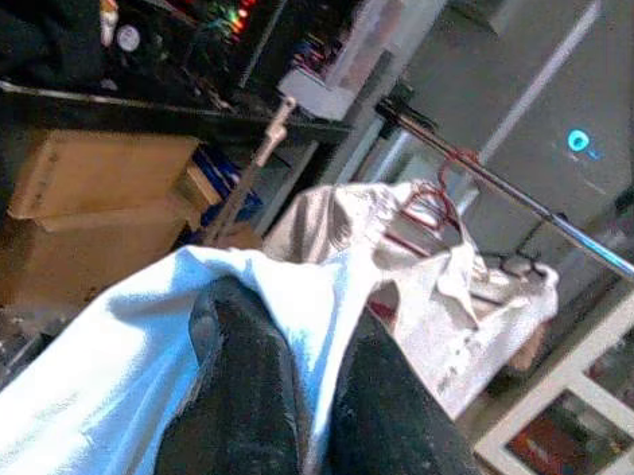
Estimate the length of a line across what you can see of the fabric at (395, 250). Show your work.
Actual span ≈ 40.0 cm
Opposite edges: (324, 187), (513, 353)
Span in pixels = √((513 − 324)² + (353 − 187)²) = 252 px
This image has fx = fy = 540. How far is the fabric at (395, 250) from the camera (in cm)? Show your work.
Depth = focal length × actual span / span in pixels = 540 × 40.0 / 252 = 85.7 cm
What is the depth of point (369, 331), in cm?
7.5
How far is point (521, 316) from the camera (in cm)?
82.8
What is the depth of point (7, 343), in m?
1.124
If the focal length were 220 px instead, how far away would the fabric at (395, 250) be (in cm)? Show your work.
Depth = focal length × actual span / span in pixels = 220 × 40.0 / 252 = 34.9 cm
